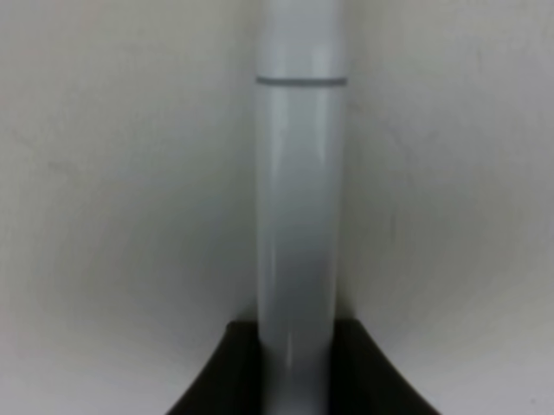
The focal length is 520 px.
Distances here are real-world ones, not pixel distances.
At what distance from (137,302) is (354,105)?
0.06 metres

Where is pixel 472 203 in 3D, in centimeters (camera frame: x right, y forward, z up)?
(4.1, 11.4, 0.1)

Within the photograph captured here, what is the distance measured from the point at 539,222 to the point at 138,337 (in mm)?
93

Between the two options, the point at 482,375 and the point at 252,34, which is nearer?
the point at 252,34

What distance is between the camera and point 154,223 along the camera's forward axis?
11.0 cm

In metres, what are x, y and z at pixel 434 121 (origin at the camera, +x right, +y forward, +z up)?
(0.031, 0.107, 0.018)

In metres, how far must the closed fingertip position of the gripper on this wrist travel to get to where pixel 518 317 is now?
0.05

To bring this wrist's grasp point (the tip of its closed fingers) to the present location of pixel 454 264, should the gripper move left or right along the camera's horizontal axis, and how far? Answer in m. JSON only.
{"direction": "right", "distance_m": 0.036}

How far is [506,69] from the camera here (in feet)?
0.34

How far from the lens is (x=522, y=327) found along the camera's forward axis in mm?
127

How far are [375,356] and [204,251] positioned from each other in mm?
41

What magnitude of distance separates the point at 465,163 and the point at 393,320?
3.9 centimetres

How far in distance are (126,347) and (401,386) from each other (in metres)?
0.06

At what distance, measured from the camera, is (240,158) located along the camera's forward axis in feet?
0.36

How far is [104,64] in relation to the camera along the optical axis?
98mm

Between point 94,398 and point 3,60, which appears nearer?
point 3,60

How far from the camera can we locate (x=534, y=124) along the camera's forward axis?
0.360ft

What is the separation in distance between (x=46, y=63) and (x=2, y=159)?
20mm

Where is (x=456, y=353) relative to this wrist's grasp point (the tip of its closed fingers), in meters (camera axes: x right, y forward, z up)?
(0.039, 0.003, -0.005)

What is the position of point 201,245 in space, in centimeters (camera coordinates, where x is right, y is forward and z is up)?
(-1.7, 11.2, -0.8)

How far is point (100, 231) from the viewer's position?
10.9cm

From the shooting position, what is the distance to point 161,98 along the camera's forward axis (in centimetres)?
10.1

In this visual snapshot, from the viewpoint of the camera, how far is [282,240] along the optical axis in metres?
0.10
